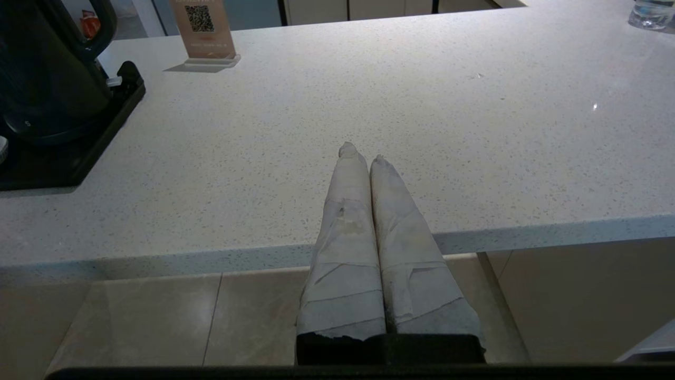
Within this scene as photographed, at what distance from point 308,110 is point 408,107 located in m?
0.139

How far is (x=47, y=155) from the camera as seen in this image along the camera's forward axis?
43.2 cm

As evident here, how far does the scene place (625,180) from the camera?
0.343 m

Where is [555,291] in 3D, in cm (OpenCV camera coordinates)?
(54.1, 24.6, 84.4)

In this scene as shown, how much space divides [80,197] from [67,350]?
3.533ft

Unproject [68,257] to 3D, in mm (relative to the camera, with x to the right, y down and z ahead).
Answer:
(-264, 64, 329)

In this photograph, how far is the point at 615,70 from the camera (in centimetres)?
49.1

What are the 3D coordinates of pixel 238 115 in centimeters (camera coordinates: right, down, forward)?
(-14.4, -11.1, 48.6)

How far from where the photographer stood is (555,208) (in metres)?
0.323

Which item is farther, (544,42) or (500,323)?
(500,323)

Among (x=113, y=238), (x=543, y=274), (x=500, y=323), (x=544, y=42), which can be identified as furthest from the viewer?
(x=500, y=323)

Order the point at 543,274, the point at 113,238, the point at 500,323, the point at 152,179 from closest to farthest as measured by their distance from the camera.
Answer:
the point at 113,238, the point at 152,179, the point at 543,274, the point at 500,323

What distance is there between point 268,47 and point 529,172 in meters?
0.511

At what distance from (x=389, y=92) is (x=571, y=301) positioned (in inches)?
26.75

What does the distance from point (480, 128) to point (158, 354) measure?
1.177m

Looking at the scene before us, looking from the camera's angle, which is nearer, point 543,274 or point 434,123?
point 434,123

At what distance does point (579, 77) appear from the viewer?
19.15 inches

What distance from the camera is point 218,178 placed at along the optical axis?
392 mm

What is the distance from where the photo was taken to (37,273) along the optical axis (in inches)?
13.11

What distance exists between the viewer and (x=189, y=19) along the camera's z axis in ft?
1.898

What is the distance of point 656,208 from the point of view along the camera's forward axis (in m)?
0.317

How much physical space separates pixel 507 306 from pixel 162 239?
1127mm
